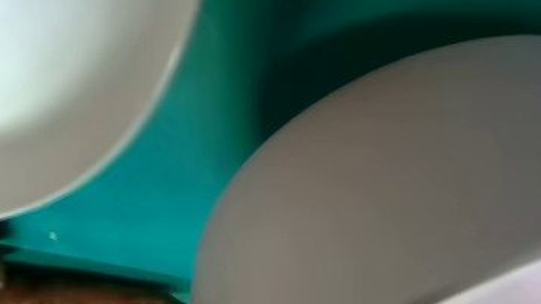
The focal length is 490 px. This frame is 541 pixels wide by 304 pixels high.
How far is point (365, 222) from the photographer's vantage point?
0.063 metres

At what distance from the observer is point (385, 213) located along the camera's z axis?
6.3 centimetres

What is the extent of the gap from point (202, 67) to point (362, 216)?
0.206ft

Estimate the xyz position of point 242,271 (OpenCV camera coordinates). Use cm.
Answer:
(-0.4, 1.8, 7.3)

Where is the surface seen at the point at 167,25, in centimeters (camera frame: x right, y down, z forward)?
(-1.9, -2.3, 9.0)

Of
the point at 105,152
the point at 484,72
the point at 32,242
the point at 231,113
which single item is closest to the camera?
the point at 484,72

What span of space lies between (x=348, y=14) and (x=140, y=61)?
4.3 centimetres

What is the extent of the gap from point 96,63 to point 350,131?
61 millimetres

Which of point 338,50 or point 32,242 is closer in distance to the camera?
point 338,50

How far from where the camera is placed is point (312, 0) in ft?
0.339

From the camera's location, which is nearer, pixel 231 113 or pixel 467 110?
pixel 467 110

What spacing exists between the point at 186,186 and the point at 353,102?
6.9 cm

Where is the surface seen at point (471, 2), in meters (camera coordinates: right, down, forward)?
(0.038, -0.028, 0.103)

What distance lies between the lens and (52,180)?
110mm

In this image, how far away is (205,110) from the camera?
12.2cm

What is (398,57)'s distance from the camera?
0.111m

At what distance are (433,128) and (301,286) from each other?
2.8cm

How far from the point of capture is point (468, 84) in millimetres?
76

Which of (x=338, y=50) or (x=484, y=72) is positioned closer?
(x=484, y=72)

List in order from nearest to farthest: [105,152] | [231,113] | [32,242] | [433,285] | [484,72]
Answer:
[433,285], [484,72], [105,152], [231,113], [32,242]

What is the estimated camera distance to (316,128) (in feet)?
0.272

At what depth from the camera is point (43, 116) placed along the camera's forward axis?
117 mm
